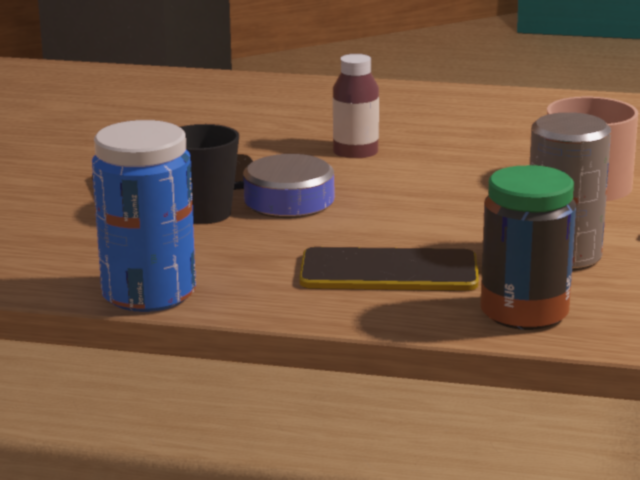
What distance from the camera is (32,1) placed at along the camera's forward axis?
12.492 ft

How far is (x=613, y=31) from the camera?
4.281 meters

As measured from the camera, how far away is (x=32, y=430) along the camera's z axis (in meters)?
2.336

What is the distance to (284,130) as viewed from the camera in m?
1.625

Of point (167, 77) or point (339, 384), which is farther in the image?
point (339, 384)

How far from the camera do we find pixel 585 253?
4.206 feet

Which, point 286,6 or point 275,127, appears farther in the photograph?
point 286,6

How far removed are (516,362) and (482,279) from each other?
0.080 metres

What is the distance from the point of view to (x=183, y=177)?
1.195 meters

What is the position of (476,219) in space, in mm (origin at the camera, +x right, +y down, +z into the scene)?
(144, -19, 1395)

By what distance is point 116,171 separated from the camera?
1175 millimetres

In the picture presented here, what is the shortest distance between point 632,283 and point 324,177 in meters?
0.306

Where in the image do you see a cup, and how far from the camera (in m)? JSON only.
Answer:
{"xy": [211, 170], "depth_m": 1.362}

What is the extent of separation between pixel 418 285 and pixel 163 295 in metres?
0.210

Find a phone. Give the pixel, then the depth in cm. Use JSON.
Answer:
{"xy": [389, 269], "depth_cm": 127.6}

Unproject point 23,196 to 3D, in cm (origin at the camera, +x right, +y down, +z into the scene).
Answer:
(-28.5, -4.2, 145.7)

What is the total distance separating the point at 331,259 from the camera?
4.250ft

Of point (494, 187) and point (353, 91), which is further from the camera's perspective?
point (353, 91)

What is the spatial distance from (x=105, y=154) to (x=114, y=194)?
3.2cm
